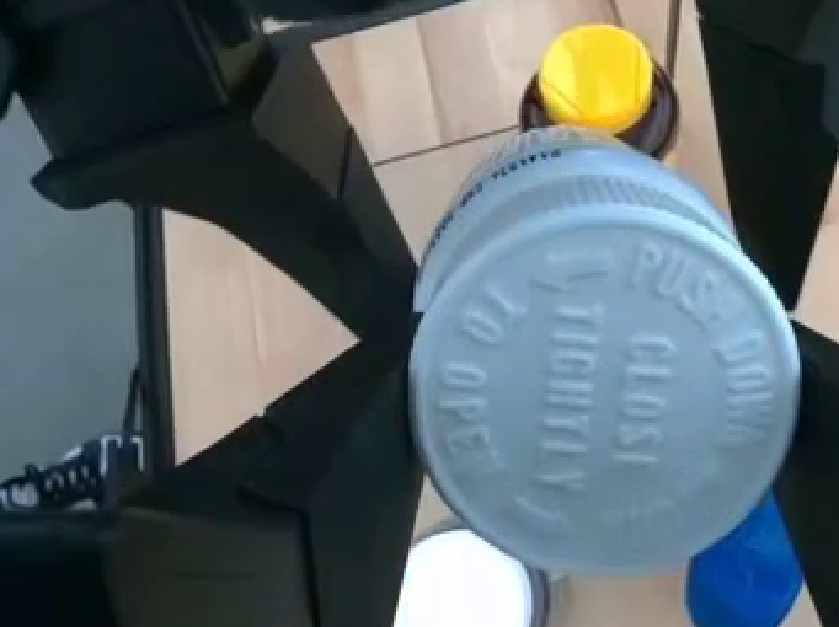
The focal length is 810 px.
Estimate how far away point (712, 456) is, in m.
0.093
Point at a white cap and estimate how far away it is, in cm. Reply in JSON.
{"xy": [608, 374], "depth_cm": 9.1}
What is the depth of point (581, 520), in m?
0.094
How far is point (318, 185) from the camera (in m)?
0.119
